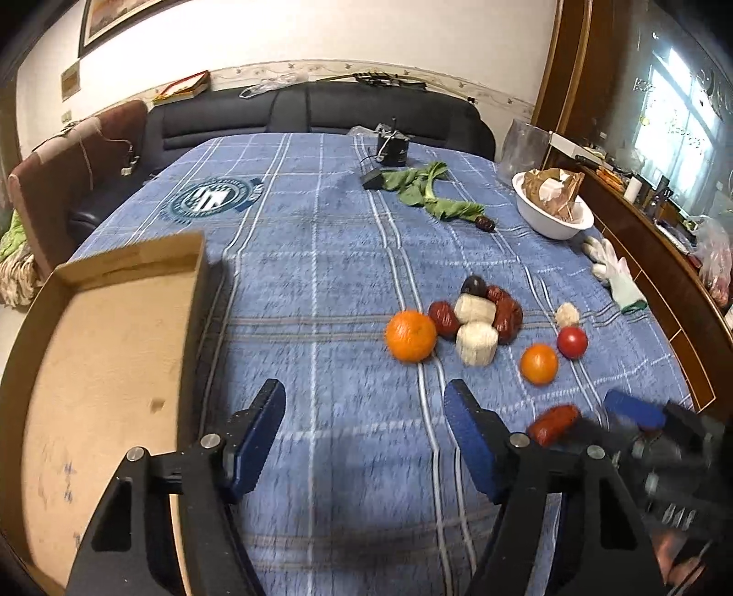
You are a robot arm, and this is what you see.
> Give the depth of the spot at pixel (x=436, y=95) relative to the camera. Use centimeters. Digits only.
103.2
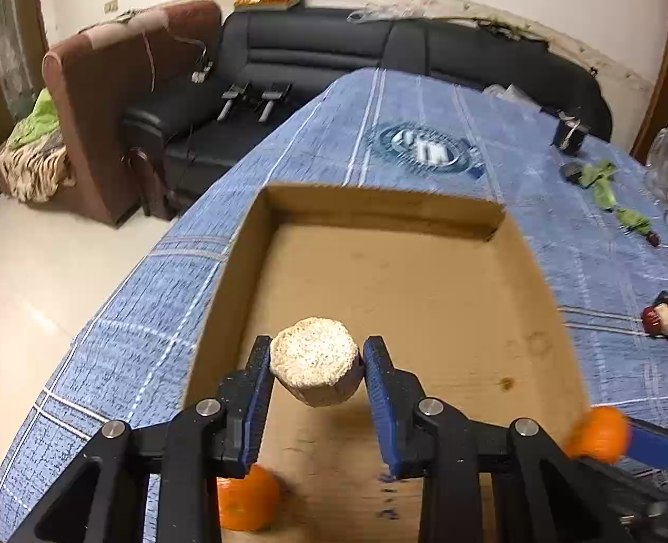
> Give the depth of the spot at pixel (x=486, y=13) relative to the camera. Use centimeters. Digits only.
97.8
